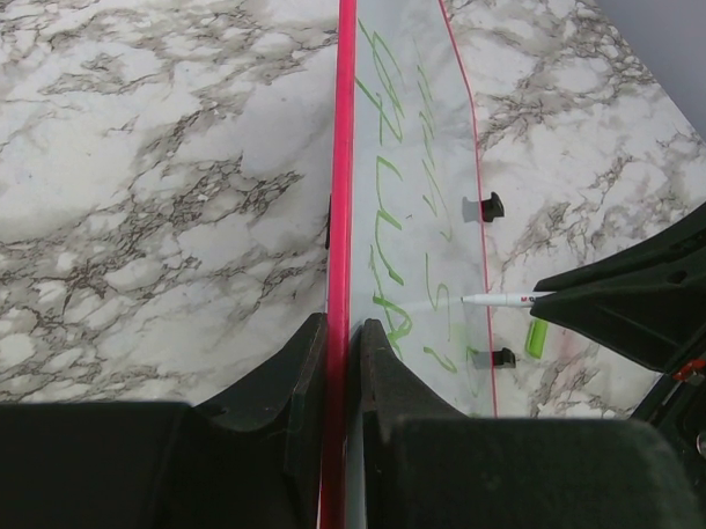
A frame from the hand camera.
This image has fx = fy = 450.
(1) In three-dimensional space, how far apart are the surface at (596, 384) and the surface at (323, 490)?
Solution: 42.3 cm
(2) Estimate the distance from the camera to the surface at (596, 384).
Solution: 44.4 cm
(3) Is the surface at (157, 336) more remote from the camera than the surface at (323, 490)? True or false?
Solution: true
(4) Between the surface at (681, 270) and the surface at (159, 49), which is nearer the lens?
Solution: the surface at (681, 270)
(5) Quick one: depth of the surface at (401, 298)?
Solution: 18.7 cm
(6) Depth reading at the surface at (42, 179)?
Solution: 34.7 cm
